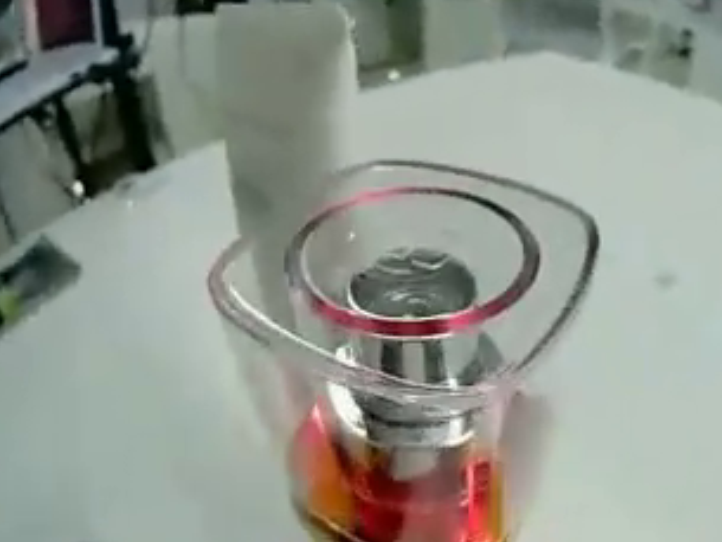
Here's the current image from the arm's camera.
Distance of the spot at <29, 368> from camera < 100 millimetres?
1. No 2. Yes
1.
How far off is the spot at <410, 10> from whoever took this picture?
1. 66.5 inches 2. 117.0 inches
2.
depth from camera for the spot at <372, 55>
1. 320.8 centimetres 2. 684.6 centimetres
1.
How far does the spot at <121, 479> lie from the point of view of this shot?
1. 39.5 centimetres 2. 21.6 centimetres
2.
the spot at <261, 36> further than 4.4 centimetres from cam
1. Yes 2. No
1.
